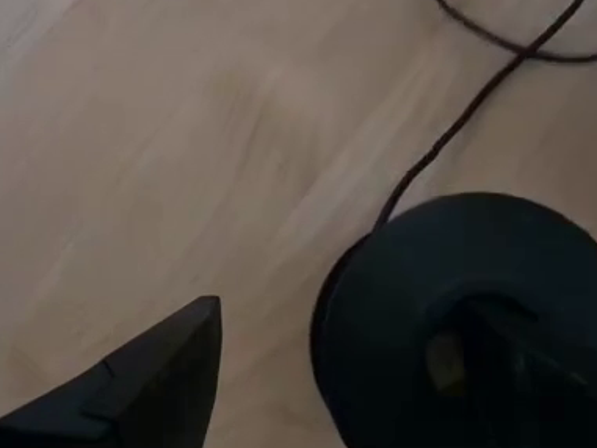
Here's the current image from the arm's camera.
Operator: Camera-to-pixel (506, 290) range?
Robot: 0.099 m.
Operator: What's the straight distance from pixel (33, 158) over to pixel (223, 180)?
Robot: 0.053 m.
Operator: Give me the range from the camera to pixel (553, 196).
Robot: 0.144 m.
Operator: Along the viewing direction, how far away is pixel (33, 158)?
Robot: 0.138 m.
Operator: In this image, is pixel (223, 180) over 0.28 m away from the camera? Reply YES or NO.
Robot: NO.
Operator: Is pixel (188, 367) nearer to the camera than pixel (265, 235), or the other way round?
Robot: Pixel (188, 367).
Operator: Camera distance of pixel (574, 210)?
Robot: 0.144 m.
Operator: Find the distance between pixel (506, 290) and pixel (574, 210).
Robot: 0.060 m.
